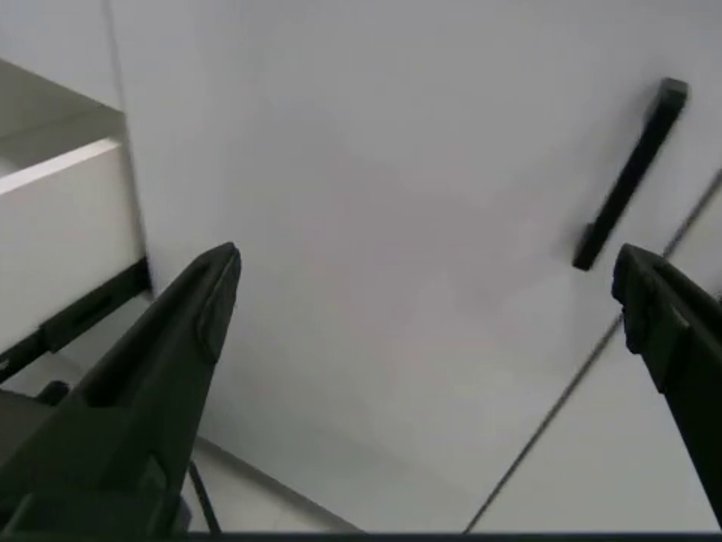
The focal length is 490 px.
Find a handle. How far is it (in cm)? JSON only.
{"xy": [674, 89], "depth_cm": 21.1}
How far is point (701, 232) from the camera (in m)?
0.252
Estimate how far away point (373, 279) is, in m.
0.362
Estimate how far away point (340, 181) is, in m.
0.325
